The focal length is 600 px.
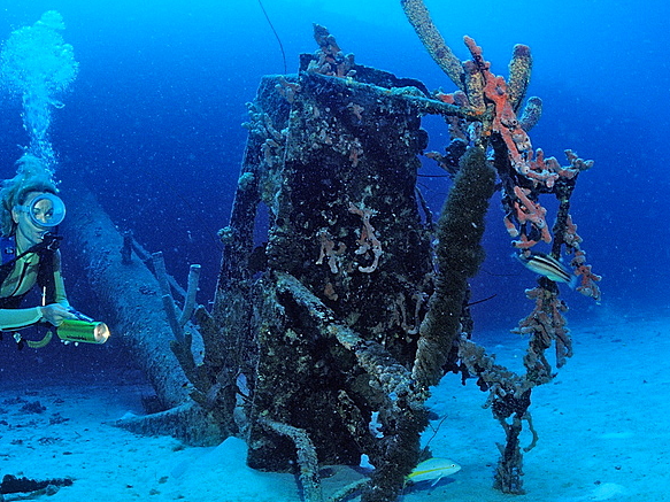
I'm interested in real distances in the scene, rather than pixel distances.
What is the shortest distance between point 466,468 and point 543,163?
2.46 metres

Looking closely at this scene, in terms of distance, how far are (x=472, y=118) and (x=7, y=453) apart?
515 cm

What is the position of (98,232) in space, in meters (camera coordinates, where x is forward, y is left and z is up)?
(9.71, 3.91, 0.31)

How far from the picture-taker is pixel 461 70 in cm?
317

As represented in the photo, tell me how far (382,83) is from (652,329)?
31.7 feet

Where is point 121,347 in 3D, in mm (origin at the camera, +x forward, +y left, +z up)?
(9212, 3354, -1512)

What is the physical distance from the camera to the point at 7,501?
4.01 m

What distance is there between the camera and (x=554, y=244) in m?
3.36

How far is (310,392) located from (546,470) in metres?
1.73

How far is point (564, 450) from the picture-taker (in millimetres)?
4801

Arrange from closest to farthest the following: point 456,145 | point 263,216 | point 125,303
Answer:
1. point 456,145
2. point 125,303
3. point 263,216

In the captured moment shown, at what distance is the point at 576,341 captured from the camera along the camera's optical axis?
36.2 ft

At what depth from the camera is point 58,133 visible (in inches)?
642

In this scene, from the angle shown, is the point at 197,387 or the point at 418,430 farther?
the point at 197,387

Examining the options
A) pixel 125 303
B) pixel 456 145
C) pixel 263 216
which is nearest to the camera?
pixel 456 145

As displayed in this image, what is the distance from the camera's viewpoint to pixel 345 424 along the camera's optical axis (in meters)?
4.28

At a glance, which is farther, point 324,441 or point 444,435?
point 444,435

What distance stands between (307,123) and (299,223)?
2.16 feet

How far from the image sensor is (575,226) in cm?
334

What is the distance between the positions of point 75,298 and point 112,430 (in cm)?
562

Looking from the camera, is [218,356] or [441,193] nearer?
[218,356]

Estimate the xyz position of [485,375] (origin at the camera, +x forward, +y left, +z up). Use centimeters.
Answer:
(360, -87, -73)

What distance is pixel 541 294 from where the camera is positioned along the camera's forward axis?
350 cm
